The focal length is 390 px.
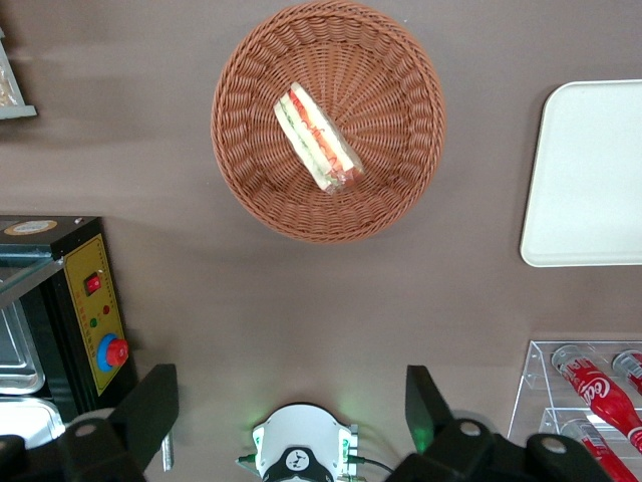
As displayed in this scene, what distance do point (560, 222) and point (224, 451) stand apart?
0.742 meters

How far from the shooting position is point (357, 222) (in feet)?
1.788

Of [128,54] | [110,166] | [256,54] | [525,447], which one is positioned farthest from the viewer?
[110,166]

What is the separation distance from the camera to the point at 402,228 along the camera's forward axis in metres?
0.590

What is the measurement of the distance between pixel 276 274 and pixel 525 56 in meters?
0.461

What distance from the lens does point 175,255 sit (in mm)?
615

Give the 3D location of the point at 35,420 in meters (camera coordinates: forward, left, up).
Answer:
(0.585, 0.435, -0.262)

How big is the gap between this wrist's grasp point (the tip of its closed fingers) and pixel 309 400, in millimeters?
608

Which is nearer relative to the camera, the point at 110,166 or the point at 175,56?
the point at 175,56

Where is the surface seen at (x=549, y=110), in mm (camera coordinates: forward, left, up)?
(518, -302, 181)

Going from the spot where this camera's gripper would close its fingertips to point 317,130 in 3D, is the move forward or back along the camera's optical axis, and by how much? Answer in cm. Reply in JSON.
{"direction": "forward", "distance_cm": 28.9}

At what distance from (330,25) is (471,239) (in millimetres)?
360

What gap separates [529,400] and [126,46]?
0.859 m

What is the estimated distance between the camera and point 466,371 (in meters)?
0.691

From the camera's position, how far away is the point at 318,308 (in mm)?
648

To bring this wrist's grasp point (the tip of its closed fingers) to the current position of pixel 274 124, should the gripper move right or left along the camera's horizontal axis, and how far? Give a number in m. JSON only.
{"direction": "left", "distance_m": 0.054}

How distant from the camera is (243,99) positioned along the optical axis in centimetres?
50.2

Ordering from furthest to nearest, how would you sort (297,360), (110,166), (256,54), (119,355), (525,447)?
(297,360) → (119,355) → (110,166) → (256,54) → (525,447)

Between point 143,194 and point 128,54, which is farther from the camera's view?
point 143,194

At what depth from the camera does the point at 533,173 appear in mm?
549

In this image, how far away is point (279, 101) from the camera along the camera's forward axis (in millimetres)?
496

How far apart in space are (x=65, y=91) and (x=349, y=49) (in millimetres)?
386

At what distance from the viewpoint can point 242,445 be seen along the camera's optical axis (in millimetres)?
772

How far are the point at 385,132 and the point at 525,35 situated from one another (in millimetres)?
208

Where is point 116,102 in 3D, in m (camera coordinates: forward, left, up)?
(0.528, 0.283, 0.196)

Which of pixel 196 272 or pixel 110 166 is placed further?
pixel 196 272

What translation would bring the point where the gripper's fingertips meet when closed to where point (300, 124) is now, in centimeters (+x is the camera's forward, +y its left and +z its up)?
(30.2, 1.6, 19.9)
